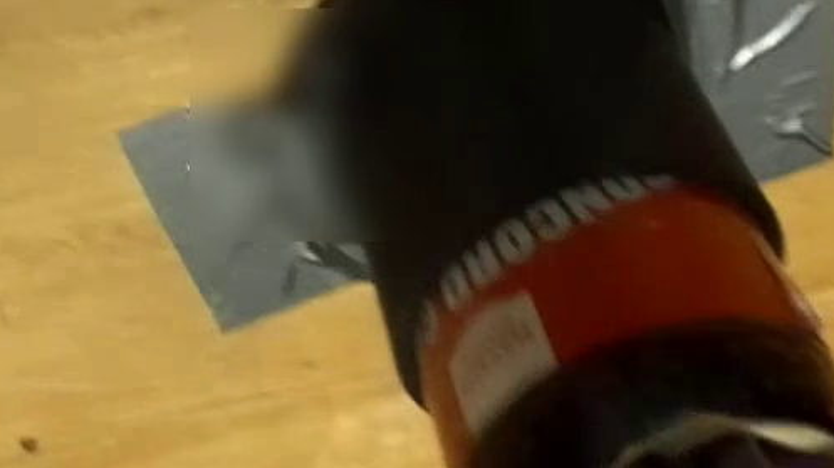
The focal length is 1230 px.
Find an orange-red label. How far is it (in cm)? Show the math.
Pixel: (628, 260)
Edges: (421, 379), (753, 230)
Size in the image = √((753 − 421)² + (379 − 230)²) = 364 px
Actual size ≈ 6.3 cm
Distance = focal length × actual size / size in the image = 1230 × 6.3 / 364 = 21.3 cm
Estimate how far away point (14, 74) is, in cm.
25.3
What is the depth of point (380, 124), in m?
0.239
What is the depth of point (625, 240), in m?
0.202
